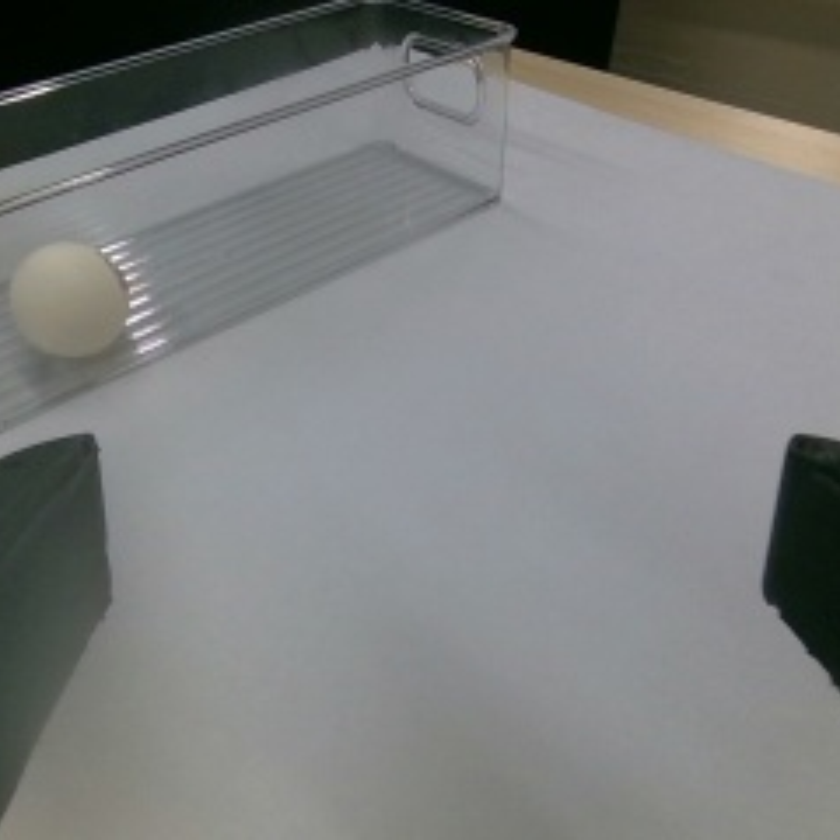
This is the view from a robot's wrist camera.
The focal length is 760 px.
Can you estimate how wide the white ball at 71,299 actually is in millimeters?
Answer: The white ball at 71,299 measures 37 mm across.
